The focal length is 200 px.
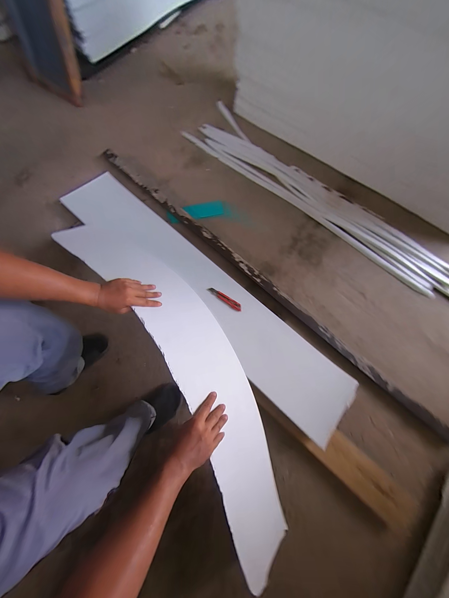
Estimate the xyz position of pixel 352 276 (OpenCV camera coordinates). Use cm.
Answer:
(60.0, -10.5, 93.3)

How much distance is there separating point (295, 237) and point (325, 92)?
702 mm

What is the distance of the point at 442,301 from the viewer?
0.89 metres

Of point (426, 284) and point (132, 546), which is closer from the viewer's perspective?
point (132, 546)

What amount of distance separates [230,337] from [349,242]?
759 mm

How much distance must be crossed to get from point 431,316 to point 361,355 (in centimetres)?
38.0

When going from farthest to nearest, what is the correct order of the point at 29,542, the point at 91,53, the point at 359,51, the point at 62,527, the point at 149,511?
1. the point at 91,53
2. the point at 359,51
3. the point at 149,511
4. the point at 62,527
5. the point at 29,542

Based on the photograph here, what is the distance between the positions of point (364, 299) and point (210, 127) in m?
1.24

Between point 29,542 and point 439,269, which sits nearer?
point 29,542

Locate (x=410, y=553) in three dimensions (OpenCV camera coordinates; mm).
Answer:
(621, 852, 667)

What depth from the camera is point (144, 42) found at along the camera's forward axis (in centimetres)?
109.1

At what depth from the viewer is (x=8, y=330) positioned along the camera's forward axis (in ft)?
1.34

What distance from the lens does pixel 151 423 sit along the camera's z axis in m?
0.73

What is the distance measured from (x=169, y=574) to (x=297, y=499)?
0.51 meters

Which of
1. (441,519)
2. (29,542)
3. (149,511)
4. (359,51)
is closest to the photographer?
(29,542)

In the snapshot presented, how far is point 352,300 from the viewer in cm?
89.5

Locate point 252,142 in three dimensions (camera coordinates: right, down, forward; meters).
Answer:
(0.161, -0.900, 1.144)

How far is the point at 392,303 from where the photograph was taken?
88.8 cm

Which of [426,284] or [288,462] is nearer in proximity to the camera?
[288,462]

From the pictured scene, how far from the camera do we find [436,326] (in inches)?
34.03

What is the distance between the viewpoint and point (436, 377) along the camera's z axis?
805mm

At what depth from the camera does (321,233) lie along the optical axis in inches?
39.72

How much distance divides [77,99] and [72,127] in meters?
0.15
